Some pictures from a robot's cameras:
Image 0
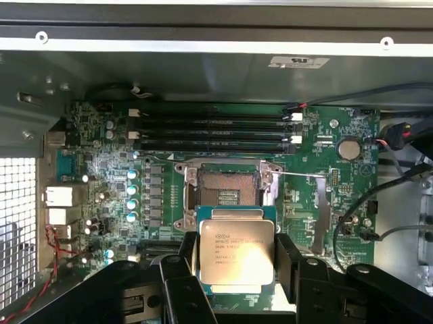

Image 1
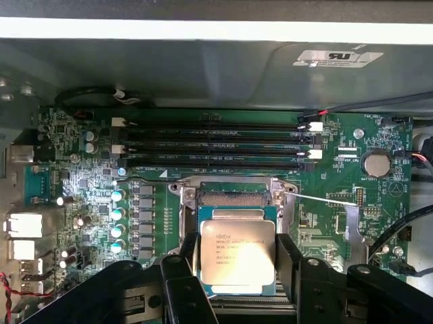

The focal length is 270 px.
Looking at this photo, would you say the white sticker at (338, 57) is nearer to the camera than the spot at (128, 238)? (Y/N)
Y

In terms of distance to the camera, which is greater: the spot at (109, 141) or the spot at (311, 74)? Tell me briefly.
Farther: the spot at (109, 141)

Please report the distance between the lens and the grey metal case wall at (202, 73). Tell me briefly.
14 cm, roughly.

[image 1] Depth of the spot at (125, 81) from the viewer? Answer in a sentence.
It's 16 cm away.

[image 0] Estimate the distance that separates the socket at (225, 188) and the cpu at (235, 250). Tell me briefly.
Approximately 12 cm.

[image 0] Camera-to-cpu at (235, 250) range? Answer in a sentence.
The camera is 14 cm from the cpu at (235, 250).

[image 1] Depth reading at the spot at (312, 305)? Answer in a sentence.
It's roughly 8 cm from the lens.

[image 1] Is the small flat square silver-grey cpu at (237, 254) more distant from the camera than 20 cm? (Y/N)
N

